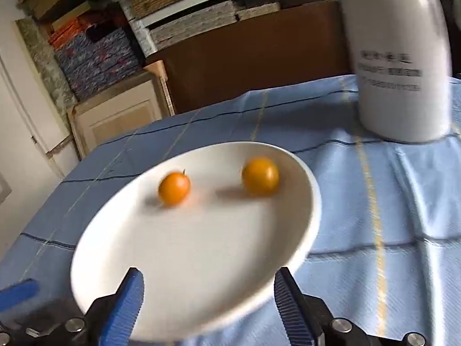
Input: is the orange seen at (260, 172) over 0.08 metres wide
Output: No
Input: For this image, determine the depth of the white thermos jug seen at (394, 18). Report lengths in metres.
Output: It's 0.181 metres away.
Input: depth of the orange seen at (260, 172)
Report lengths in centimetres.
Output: Approximately 26.7 centimetres.
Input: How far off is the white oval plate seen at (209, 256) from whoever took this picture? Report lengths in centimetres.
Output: Close to 24.5 centimetres.
